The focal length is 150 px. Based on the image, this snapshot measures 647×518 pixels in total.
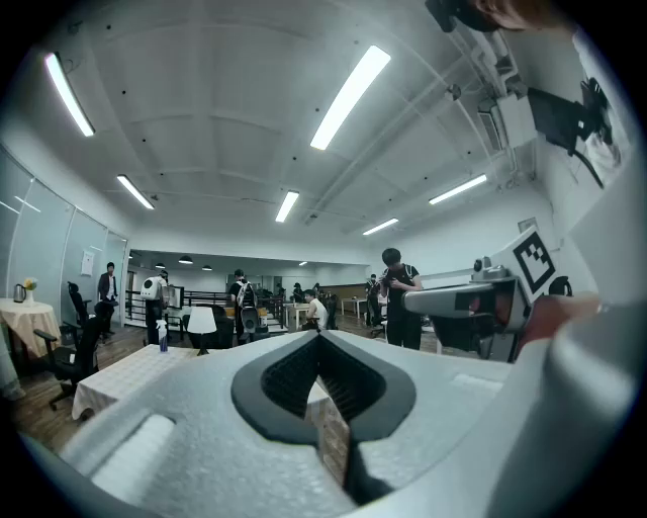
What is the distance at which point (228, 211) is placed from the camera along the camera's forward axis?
4043mm

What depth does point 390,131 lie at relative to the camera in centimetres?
189.0

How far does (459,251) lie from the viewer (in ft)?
10.785

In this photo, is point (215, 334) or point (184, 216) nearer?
point (215, 334)

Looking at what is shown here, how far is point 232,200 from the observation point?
3883 mm

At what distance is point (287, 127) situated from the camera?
1.993 metres

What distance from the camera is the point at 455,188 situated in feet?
7.535

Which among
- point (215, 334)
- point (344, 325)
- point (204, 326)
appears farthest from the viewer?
point (344, 325)

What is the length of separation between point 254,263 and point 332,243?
3174 millimetres

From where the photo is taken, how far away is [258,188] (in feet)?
11.519

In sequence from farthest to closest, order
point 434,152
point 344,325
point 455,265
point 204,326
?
point 344,325 → point 455,265 → point 434,152 → point 204,326

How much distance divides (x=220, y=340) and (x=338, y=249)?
15.153 ft

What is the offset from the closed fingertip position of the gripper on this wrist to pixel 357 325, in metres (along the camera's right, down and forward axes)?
(1.187, 2.213, 4.643)

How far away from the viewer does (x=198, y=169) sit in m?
2.535

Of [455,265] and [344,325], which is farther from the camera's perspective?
[344,325]

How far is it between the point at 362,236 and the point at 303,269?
2.746 meters

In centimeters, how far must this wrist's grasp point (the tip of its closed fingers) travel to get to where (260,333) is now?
119.6

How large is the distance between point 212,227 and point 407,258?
6020 millimetres

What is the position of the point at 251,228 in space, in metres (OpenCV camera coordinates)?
(-2.071, -0.855, 4.258)

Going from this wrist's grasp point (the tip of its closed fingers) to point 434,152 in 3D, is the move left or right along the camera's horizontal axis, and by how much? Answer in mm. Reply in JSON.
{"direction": "right", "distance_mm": 2061}

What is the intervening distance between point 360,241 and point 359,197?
247.5 cm

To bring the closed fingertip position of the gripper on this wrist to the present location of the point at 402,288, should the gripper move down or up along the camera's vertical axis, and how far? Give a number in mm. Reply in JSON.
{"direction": "down", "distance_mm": 290}

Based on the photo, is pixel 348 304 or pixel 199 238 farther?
pixel 348 304

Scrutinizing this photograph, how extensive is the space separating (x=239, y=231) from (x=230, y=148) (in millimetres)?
2328

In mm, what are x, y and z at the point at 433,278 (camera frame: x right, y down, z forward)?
(3292, 641, 3901)

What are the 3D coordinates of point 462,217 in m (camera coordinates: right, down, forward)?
(3.824, -1.085, 3.209)

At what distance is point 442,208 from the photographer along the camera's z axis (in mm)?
3606
